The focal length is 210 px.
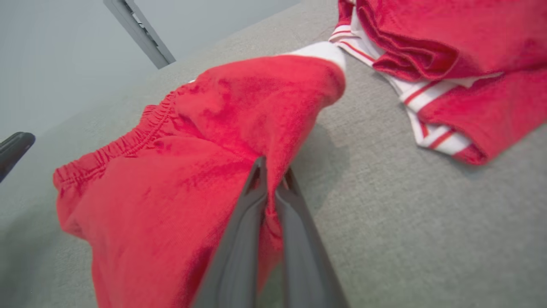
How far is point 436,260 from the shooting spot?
0.271ft

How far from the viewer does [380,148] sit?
0.12m

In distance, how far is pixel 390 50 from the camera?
0.14 m

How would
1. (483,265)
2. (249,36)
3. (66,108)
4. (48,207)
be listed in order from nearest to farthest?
(483,265) < (48,207) < (249,36) < (66,108)

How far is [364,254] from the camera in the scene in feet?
0.30

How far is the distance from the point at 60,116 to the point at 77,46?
0.882 feet

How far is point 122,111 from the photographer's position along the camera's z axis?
249 millimetres

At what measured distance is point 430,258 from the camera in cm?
8.4

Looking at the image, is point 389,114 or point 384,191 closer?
point 384,191

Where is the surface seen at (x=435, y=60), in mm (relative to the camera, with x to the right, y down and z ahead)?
(95, -53, 119)

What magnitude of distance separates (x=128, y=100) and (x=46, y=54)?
1.820 ft

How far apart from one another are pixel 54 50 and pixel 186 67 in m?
0.59

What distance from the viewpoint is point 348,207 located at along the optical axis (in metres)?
0.10

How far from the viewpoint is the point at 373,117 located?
12.7 centimetres

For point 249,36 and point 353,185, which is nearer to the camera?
point 353,185

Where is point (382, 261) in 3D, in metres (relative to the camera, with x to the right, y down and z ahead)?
(0.046, 0.046, 0.087)

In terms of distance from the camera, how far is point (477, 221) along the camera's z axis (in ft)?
0.29

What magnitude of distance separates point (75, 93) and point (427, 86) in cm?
88.3

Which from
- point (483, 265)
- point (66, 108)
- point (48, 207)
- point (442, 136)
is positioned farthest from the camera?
point (66, 108)

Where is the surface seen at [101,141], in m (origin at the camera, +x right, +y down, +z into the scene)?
(-0.183, -0.011, 0.220)

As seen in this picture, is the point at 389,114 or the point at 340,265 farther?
the point at 389,114

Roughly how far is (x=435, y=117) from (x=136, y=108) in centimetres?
28.0

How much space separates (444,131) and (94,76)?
0.83 metres
